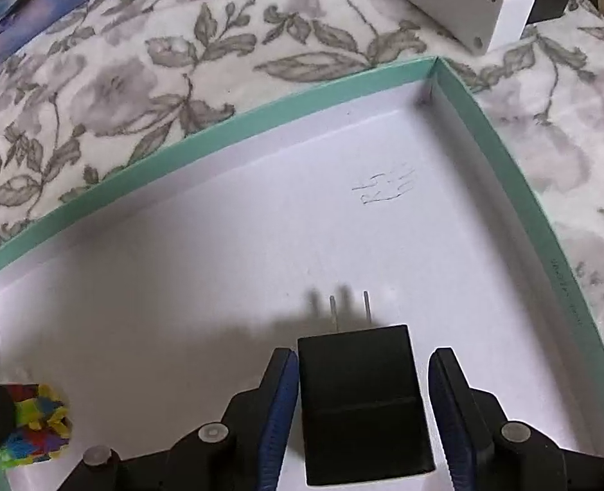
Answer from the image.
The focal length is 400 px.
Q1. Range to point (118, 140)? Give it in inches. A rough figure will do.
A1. 8

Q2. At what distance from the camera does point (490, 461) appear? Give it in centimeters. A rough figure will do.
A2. 6

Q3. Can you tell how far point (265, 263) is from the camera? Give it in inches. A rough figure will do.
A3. 7

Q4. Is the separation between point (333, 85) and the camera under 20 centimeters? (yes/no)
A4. yes

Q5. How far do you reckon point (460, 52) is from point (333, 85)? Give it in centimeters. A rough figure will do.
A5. 9

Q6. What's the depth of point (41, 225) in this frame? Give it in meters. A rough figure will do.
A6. 0.17

